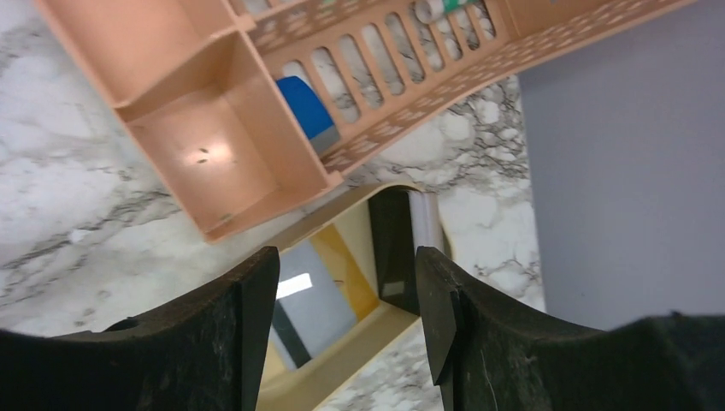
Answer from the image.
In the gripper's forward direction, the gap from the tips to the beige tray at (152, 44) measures 123 mm.
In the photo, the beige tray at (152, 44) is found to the left of the gripper.
